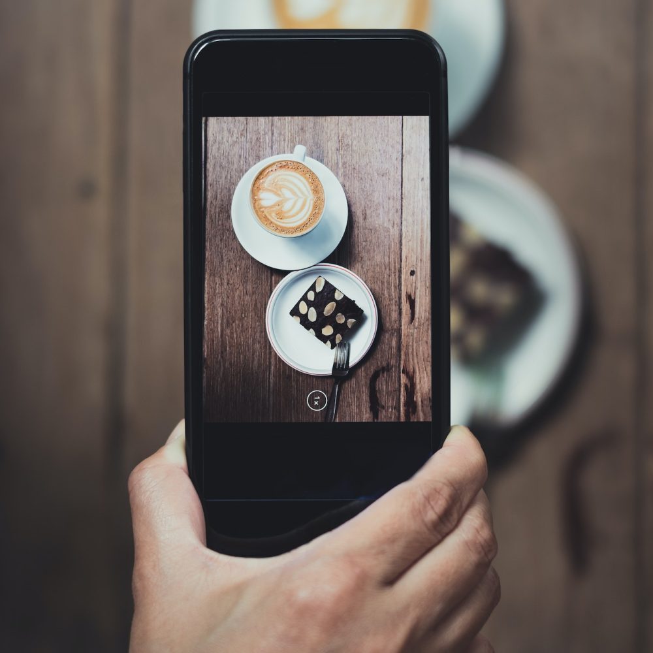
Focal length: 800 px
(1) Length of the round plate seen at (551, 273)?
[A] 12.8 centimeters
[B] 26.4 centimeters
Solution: A
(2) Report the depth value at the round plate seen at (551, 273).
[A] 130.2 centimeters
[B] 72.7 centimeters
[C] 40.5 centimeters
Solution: C
